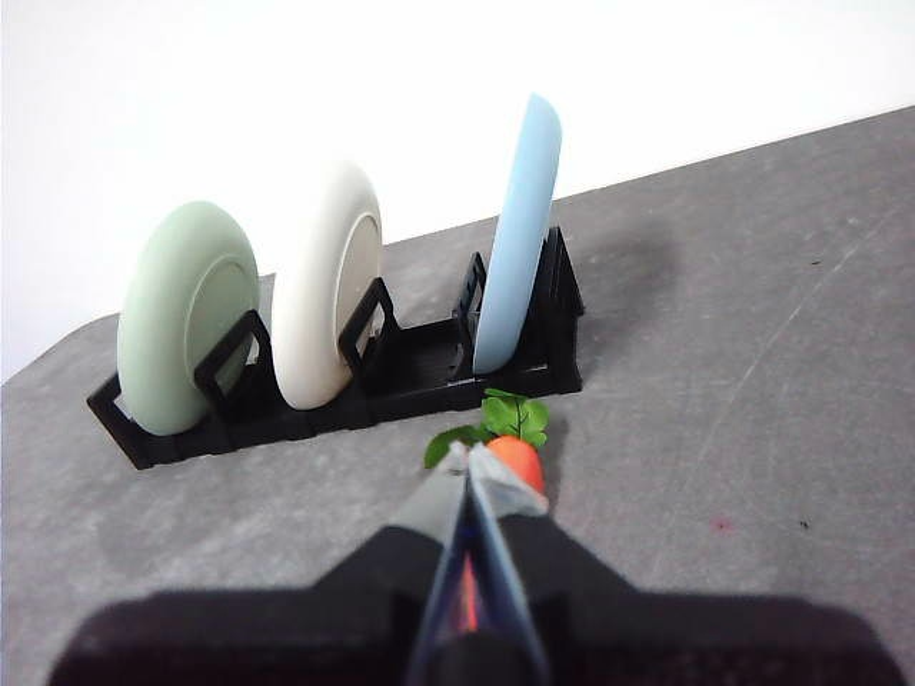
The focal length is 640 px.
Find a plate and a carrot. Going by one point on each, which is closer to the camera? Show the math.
Plate: at (195, 285), depth ≈ 47.9 cm
Carrot: at (516, 453), depth ≈ 36.2 cm
Depths: 36.2 < 47.9
Answer: carrot
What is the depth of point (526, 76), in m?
0.720
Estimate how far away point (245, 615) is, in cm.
5.5
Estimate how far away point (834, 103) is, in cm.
67.3
